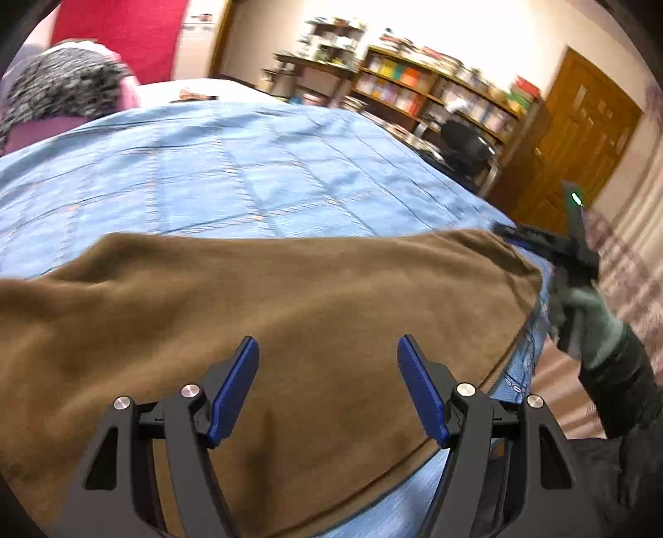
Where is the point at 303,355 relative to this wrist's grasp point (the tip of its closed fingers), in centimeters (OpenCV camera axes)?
(-1.5, 1.8, 2.8)

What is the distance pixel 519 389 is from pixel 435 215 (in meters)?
0.36

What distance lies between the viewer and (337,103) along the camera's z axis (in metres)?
2.34

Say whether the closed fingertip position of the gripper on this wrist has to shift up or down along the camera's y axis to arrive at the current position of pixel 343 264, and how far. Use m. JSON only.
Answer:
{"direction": "up", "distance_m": 0.043}

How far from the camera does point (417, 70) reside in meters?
1.70

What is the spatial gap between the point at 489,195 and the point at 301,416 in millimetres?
2345

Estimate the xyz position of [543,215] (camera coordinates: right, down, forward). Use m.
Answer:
(1.828, -0.493, 1.535)

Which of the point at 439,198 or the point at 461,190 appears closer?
the point at 439,198

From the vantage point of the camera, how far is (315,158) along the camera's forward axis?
48.7 centimetres

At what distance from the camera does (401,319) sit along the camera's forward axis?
0.20 m

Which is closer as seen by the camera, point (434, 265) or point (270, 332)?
point (270, 332)

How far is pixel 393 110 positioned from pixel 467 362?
8.441ft

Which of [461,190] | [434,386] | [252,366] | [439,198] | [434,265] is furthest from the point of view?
[461,190]

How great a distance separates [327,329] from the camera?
0.582 feet

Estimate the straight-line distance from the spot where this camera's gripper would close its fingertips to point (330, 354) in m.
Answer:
0.04

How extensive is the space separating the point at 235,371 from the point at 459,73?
2465 millimetres

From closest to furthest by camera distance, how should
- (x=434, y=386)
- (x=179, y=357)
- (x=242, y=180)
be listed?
(x=434, y=386) < (x=179, y=357) < (x=242, y=180)

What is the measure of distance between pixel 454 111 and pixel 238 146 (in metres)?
2.00

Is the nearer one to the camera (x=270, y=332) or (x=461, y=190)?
(x=270, y=332)

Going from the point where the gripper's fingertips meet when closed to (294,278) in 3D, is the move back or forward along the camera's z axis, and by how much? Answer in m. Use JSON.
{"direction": "forward", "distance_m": 0.073}

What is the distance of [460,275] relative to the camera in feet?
0.91

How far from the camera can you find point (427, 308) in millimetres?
222

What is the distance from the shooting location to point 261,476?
0.10m

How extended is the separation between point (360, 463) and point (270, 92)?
12.509ft

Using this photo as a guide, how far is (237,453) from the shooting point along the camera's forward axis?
10.5cm

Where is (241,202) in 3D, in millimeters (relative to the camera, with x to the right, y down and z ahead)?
(-115, -97, 322)

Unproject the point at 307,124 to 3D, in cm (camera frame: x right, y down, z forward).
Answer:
(-5.3, -40.0, 59.8)
